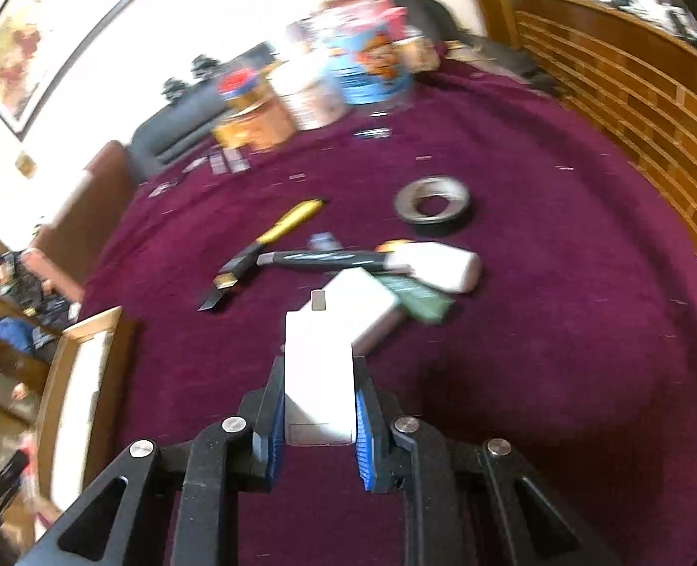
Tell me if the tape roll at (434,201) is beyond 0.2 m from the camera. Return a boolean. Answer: true
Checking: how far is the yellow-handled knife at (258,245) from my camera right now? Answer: about 297 mm
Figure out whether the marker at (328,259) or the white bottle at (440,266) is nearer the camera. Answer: the white bottle
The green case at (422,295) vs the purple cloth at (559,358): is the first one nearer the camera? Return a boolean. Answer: false
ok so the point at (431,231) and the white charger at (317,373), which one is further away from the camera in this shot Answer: the point at (431,231)
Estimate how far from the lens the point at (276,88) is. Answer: about 373 mm
